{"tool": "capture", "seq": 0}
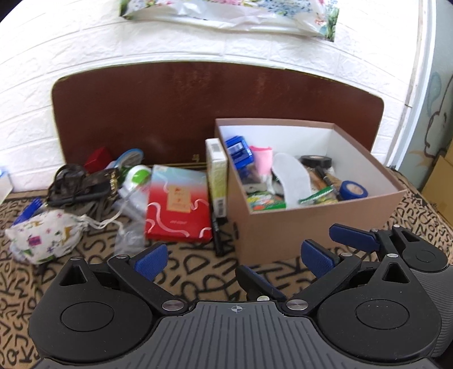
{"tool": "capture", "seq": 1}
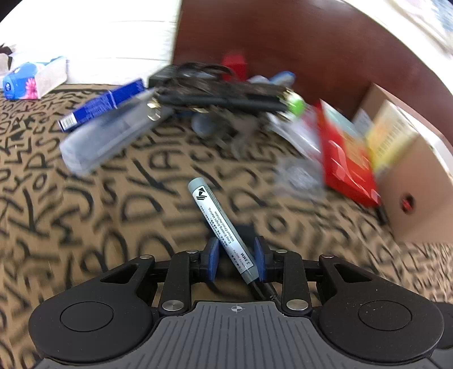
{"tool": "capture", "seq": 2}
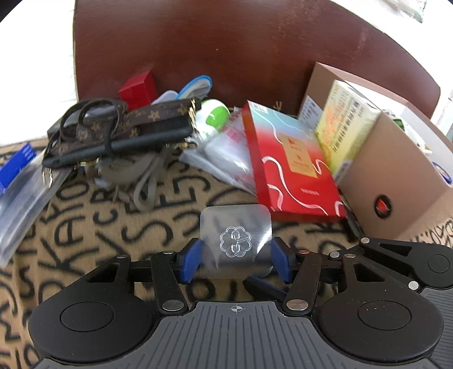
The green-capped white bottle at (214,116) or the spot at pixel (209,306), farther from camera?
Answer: the green-capped white bottle at (214,116)
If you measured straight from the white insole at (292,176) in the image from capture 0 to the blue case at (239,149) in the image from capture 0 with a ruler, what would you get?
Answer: 11.2 cm
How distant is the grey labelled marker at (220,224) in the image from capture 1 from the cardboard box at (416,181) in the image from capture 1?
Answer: 25.7 cm
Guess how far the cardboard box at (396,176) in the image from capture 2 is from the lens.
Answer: 16.3 cm
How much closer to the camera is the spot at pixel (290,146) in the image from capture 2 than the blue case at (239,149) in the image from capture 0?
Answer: 18.3 cm
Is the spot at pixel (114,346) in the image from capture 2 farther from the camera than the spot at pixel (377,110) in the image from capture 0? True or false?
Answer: false
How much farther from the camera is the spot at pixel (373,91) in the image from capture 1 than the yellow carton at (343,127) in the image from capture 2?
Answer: 8.9 cm
